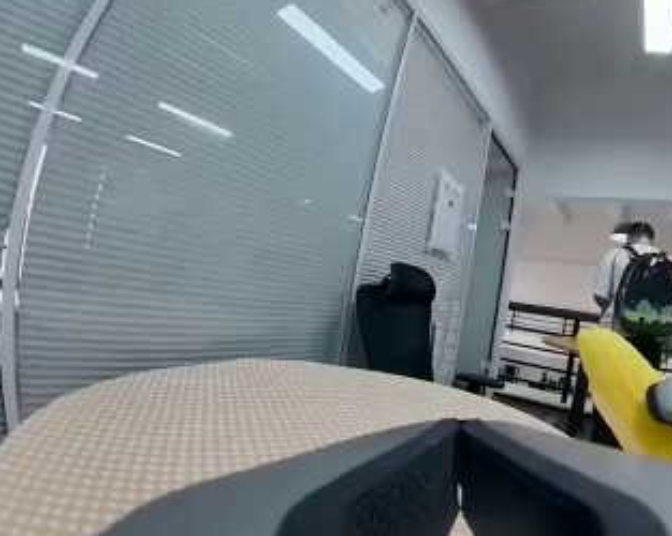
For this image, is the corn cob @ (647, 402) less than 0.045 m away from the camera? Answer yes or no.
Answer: No.
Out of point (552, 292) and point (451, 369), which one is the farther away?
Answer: Point (552, 292).
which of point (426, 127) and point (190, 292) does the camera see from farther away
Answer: Point (426, 127).
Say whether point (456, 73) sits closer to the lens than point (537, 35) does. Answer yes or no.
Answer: Yes.
